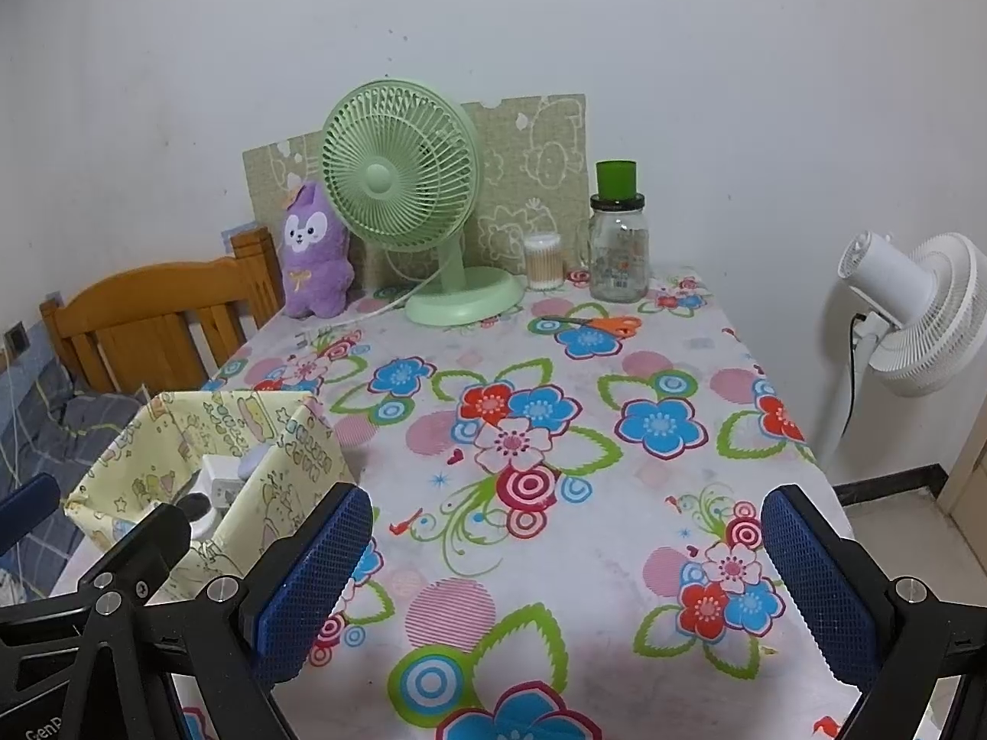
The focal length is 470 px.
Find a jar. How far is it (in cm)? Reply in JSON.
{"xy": [617, 235], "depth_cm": 59.4}
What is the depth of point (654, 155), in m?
0.670
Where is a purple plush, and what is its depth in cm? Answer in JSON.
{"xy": [316, 263], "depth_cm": 63.8}
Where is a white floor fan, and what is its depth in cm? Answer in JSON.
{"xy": [932, 297], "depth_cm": 55.9}
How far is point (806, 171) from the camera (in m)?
0.672
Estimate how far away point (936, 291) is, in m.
0.557
